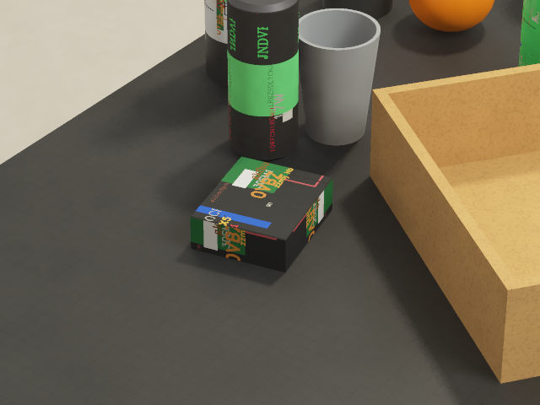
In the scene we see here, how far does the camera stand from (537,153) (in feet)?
5.131

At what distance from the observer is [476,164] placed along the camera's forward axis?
1551mm

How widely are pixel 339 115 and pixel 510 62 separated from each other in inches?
7.77

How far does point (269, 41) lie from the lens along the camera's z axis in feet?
4.917

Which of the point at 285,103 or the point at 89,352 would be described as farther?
the point at 285,103

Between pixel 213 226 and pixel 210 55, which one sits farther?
pixel 210 55

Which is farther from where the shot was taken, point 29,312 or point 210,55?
point 210,55

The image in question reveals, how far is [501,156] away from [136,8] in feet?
5.485

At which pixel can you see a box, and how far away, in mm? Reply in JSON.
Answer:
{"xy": [261, 213], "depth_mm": 1450}

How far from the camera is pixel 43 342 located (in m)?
1.374

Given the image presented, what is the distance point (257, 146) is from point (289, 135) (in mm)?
26

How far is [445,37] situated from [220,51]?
204mm

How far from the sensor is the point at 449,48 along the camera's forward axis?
5.595 ft

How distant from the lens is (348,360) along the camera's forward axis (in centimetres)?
135.6

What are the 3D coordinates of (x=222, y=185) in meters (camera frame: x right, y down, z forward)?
(-0.034, -0.012, 1.481)

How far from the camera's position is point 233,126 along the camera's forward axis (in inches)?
61.14

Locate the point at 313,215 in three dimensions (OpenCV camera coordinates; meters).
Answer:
(0.031, 0.009, 1.467)

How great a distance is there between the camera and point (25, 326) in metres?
1.388
